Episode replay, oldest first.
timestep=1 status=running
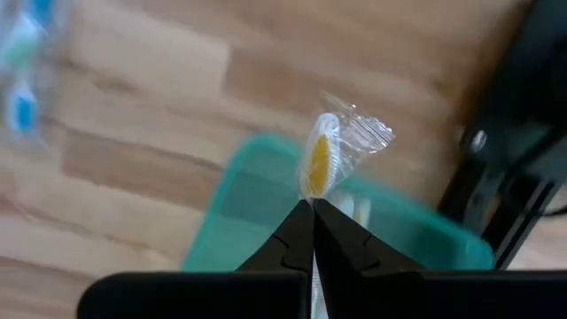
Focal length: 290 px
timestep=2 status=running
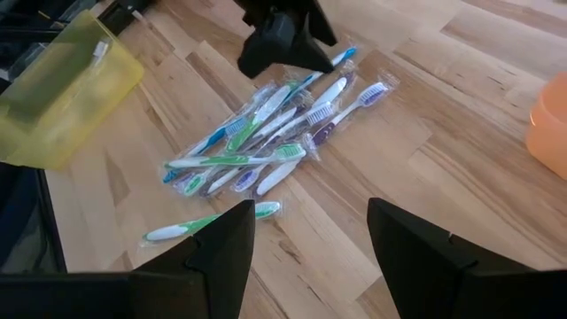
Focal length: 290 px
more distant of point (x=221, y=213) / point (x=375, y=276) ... point (x=221, y=213)
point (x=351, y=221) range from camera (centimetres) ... 26.9
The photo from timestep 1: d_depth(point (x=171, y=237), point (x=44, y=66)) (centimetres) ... 4.7
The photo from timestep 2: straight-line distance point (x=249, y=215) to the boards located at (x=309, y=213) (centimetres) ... 20.1
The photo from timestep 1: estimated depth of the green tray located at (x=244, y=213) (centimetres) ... 24.1
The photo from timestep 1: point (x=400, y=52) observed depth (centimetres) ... 20.8
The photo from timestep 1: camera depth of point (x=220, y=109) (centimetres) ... 21.2
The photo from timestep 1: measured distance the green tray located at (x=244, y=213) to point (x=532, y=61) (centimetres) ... 24.0
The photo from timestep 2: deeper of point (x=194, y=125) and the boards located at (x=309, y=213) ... point (x=194, y=125)
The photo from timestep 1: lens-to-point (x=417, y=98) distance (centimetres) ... 21.9
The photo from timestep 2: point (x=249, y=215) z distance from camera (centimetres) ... 9.2
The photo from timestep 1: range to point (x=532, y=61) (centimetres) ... 19.8
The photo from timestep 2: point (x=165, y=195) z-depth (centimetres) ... 36.8
